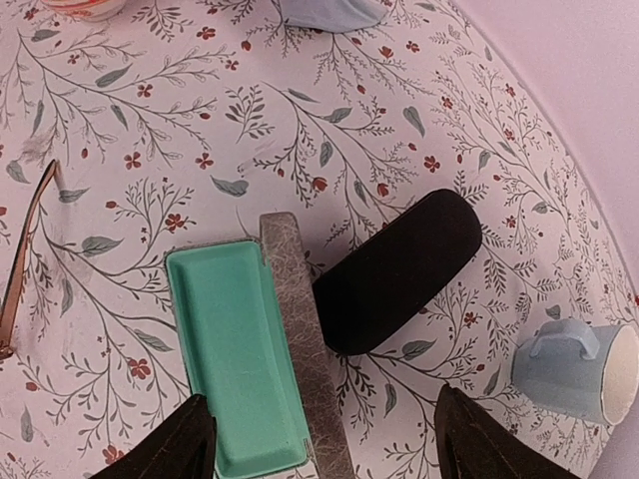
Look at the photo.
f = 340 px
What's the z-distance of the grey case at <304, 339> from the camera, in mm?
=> 148mm
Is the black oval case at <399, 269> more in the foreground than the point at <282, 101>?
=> yes
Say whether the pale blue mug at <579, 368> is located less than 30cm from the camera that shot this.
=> yes
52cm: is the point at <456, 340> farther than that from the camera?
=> no
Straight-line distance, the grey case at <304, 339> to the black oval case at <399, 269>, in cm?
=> 9.8cm
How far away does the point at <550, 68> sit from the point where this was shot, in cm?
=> 34.5cm
